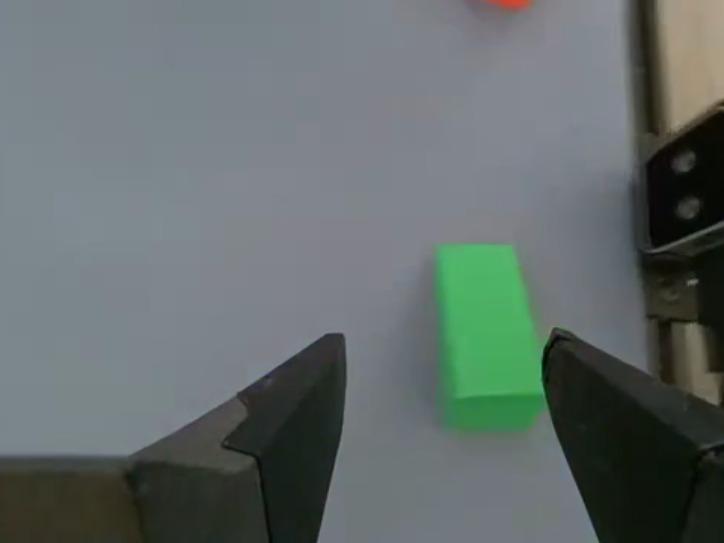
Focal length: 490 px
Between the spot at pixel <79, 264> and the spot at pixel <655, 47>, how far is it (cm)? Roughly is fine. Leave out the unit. 27
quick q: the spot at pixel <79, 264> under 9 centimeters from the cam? no
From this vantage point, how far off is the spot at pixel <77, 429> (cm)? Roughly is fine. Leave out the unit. 16
